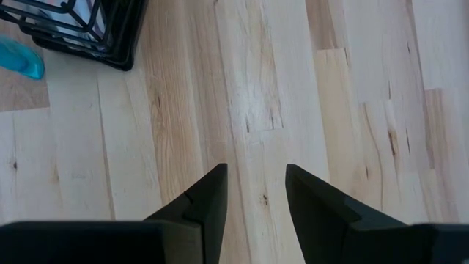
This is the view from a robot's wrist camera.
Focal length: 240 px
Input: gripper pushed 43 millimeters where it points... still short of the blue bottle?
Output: Yep.
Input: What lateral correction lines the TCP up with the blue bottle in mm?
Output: Left by 187 millimeters.
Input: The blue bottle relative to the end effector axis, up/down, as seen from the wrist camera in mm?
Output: Up by 44 millimeters.
